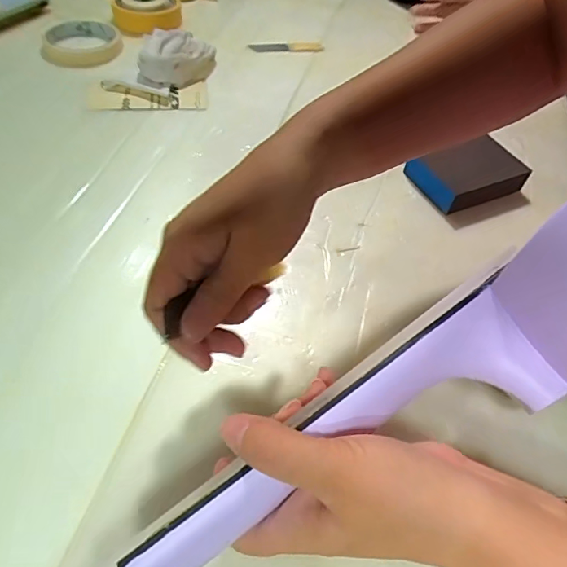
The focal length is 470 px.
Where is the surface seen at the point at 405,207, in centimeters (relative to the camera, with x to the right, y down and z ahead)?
(11.4, -7.1, 43.8)

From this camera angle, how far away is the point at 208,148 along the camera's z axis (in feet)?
1.526

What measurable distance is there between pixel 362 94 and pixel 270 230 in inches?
3.66

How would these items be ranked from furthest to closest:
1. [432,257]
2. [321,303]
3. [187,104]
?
[187,104] > [432,257] > [321,303]

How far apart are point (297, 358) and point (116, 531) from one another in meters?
0.147

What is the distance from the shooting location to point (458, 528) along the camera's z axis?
0.571 feet

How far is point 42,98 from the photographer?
0.509 m

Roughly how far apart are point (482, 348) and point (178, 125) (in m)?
0.380

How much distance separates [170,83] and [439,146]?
0.342 meters

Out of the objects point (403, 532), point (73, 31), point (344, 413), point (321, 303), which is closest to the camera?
point (403, 532)

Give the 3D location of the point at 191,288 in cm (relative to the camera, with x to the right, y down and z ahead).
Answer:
(-4.7, 0.3, 23.9)

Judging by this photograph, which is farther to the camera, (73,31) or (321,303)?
(73,31)

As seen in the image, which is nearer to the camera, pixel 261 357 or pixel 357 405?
pixel 357 405

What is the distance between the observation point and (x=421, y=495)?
17.7cm

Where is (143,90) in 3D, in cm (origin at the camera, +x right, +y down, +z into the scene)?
(-15.1, -21.0, 50.7)

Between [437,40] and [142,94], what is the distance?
13.47 inches

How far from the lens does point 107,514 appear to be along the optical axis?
10.05 inches

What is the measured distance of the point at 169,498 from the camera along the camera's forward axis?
257 millimetres

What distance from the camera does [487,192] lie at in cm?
43.6

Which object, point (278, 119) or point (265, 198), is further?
point (278, 119)

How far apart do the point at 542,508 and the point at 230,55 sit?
0.576 metres

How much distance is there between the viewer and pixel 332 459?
0.606 feet

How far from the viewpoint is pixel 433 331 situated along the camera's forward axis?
9.22 inches
